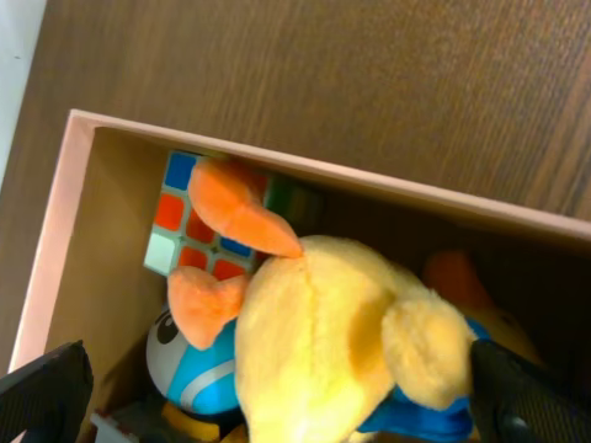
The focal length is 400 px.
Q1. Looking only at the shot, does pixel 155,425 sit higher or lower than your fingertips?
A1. In the shot, pixel 155,425 appears lower than the fingertips.

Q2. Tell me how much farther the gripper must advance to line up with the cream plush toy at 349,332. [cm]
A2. That'd be 1.6 cm.

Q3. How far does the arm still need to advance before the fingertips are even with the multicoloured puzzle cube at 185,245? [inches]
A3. 3.4 in forward.

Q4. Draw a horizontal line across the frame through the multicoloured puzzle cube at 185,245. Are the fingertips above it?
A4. No.

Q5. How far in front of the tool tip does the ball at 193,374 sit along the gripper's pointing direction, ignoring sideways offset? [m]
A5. About 0.051 m along the axis.

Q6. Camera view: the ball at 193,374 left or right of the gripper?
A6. My answer: left.

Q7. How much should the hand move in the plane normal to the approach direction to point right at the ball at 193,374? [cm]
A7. Shift 3.6 cm to the left and 5.9 cm down.

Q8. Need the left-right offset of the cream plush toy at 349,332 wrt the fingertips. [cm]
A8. Should be 2.0 cm to the right.

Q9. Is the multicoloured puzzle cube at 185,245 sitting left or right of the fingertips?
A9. I'd say left.

